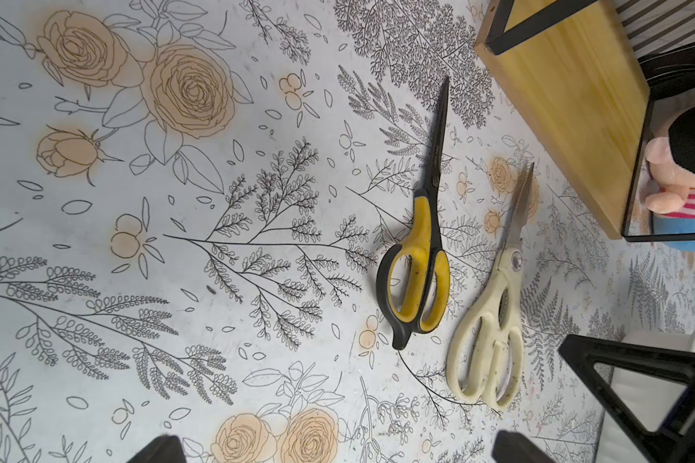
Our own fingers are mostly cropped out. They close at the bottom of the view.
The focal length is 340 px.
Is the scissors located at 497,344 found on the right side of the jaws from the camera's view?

yep

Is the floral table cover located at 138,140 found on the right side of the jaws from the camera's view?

nope

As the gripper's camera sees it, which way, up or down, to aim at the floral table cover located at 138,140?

up

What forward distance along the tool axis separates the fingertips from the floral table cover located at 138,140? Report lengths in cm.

9 cm

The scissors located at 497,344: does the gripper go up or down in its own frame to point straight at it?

down

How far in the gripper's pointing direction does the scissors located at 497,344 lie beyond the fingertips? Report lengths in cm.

15 cm

